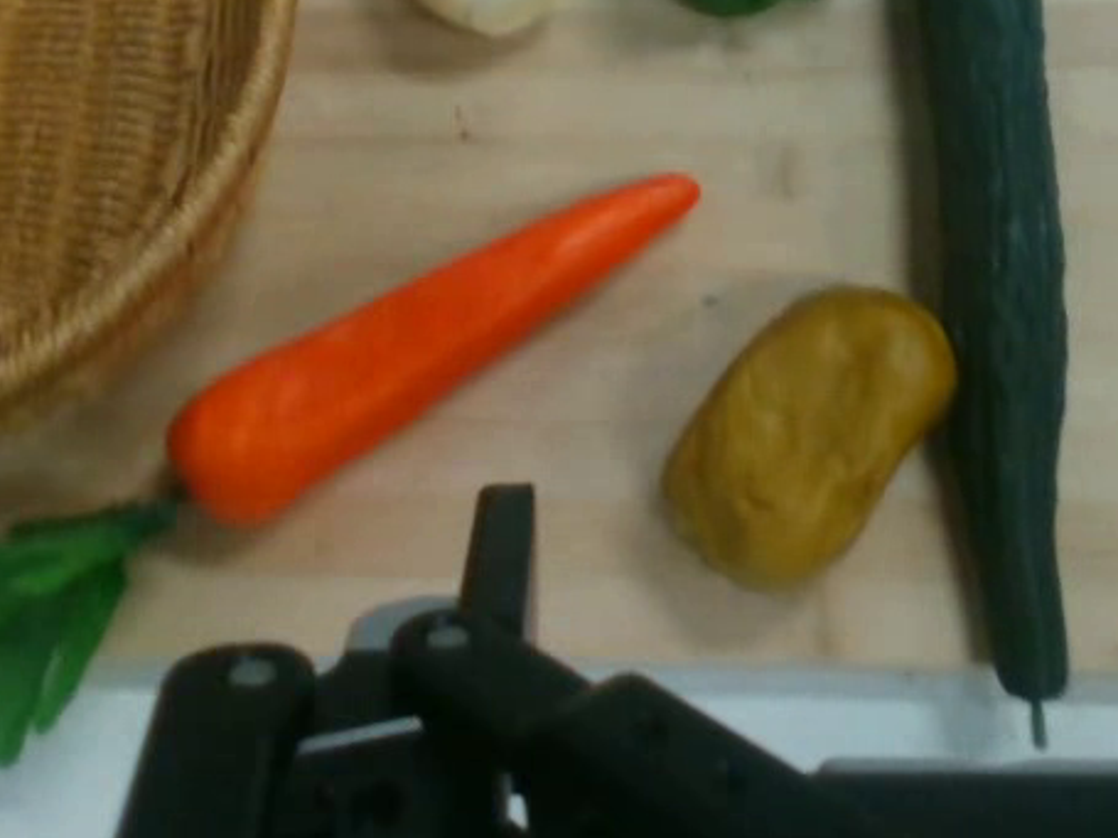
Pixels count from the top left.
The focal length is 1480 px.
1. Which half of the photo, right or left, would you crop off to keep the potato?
left
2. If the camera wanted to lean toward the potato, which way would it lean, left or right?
right
